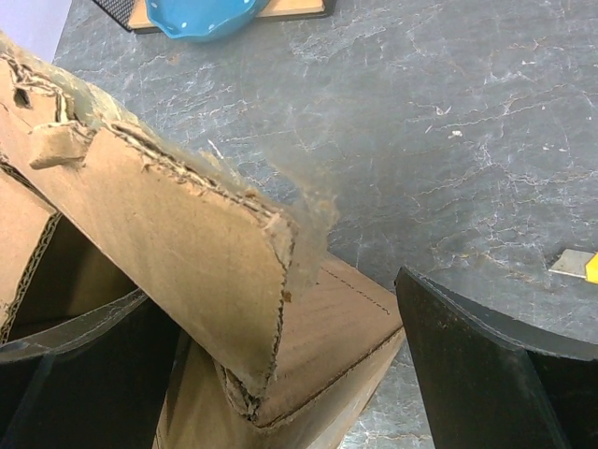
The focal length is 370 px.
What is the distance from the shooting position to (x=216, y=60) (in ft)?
1.399

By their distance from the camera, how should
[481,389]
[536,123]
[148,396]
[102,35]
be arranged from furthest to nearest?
[102,35] → [536,123] → [148,396] → [481,389]

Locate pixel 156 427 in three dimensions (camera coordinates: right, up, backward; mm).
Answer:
(-45, -64, -114)

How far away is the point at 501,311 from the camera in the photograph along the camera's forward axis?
0.862ft

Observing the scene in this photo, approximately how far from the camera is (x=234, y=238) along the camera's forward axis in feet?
0.278

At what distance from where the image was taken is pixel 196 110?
1.386 ft

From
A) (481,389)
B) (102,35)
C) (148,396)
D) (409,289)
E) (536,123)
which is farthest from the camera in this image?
(102,35)

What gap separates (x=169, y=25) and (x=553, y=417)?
491 millimetres

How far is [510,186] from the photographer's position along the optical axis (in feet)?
0.909

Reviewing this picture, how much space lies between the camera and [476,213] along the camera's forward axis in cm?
28.2

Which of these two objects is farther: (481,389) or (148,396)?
(148,396)

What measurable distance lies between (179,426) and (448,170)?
266 mm

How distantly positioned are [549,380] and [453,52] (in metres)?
0.324

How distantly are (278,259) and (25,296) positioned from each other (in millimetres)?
133

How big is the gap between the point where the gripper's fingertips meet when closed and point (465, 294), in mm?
182

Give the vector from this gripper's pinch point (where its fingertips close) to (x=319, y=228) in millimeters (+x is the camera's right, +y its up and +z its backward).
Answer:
(21, 18, -170)

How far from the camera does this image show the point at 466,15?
1.044 ft

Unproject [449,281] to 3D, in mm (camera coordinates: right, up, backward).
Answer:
(117, -43, -280)

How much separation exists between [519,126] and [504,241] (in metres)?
0.092

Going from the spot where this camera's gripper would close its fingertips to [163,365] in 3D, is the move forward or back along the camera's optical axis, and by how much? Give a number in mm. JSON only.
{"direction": "back", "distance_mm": 28}

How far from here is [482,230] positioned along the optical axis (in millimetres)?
279

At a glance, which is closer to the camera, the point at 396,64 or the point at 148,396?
the point at 148,396

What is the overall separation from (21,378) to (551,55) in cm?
36.8

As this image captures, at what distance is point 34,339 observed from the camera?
0.268 feet

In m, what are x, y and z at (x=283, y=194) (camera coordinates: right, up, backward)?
(-0.013, 0.030, -0.353)

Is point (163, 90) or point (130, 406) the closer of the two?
point (130, 406)

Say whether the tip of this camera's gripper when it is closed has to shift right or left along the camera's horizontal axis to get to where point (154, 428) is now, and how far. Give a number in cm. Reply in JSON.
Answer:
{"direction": "left", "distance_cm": 4.3}
